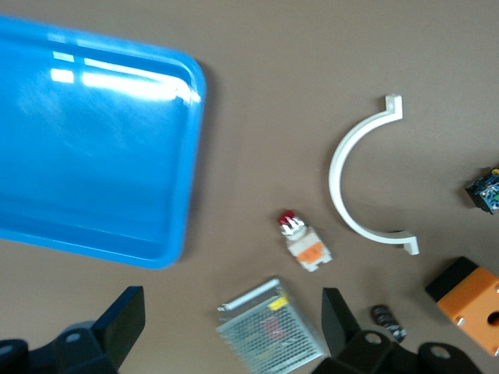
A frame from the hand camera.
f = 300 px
Q: Camera's-eye view: which sideways move, right or left, would carry the gripper clear of the small black cylindrical capacitor @ column 382, row 315?
A: Left
Q: Should a planner that only sees the left half of the picture be able to grasp the small black cylindrical capacitor @ column 382, row 315?
A: No
